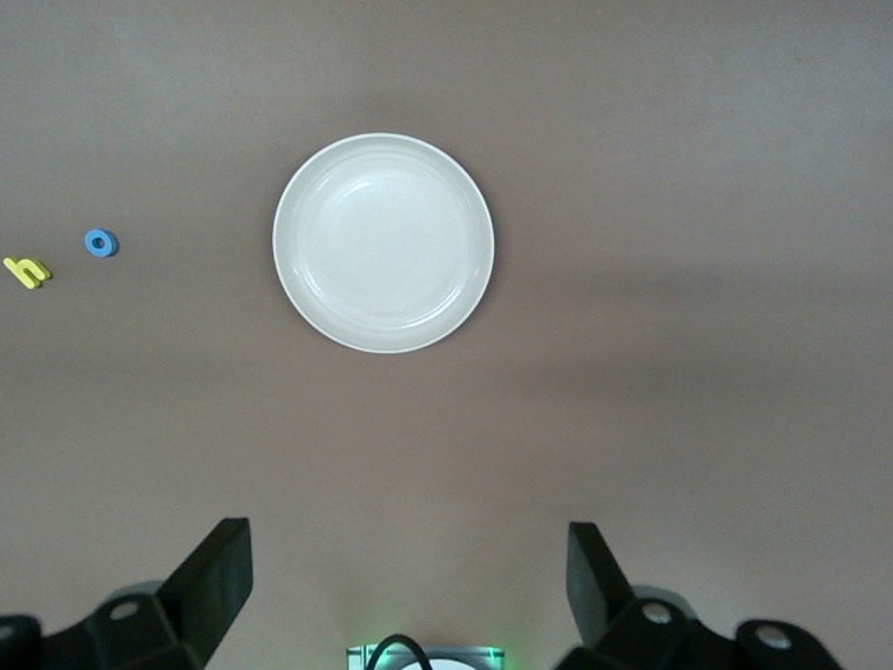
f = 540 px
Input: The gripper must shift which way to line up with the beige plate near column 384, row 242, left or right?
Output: Looks like left.
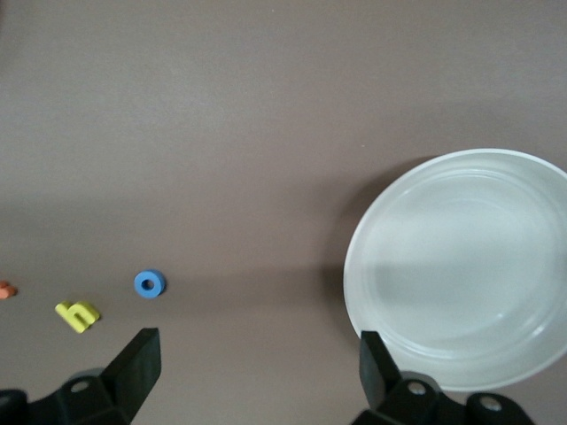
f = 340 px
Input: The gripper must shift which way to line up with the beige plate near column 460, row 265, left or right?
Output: Looks like right.
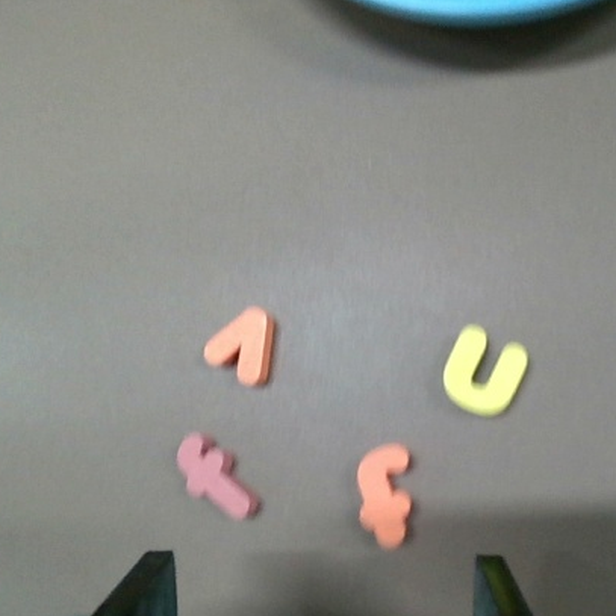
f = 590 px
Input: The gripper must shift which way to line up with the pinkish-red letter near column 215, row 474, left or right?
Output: Looks like left.
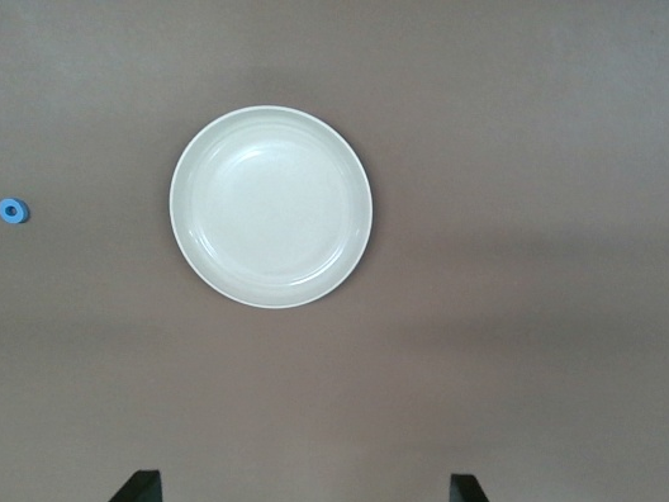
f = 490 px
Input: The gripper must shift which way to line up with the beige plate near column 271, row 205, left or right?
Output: Looks like left.
